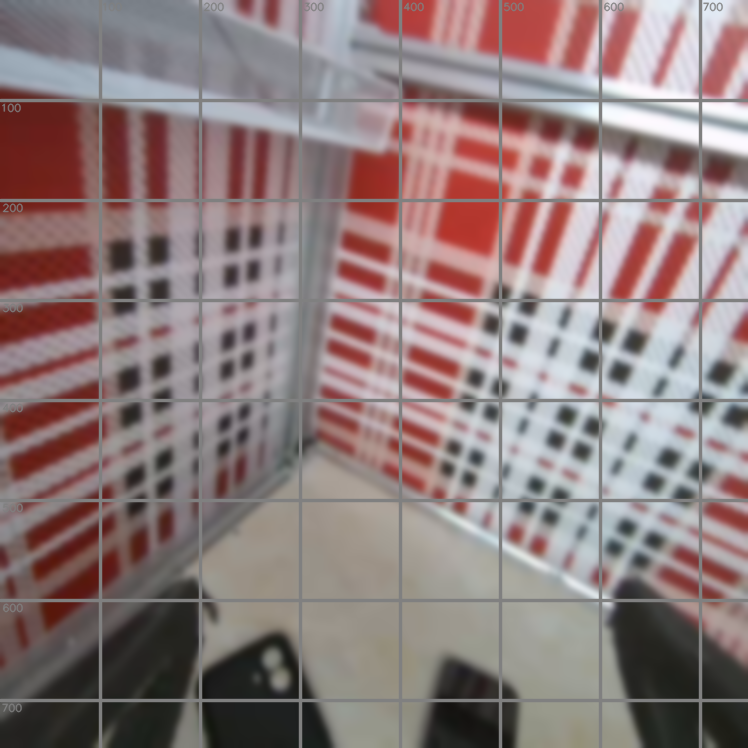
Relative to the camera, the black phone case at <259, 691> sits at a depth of three hundred thirty-nine millimetres.
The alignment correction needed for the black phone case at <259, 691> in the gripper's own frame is one hundred fourteen millimetres to the left and two hundred eighty-two millimetres down.
